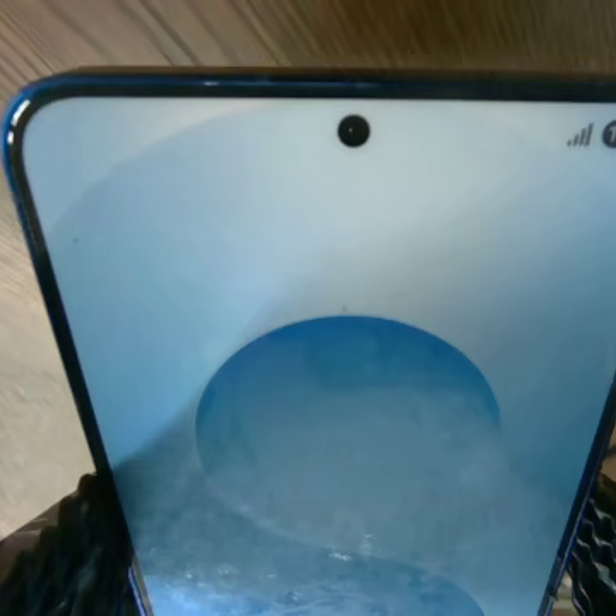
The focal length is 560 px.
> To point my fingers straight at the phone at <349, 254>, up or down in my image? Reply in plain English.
Up, toward the phone at <349, 254>.
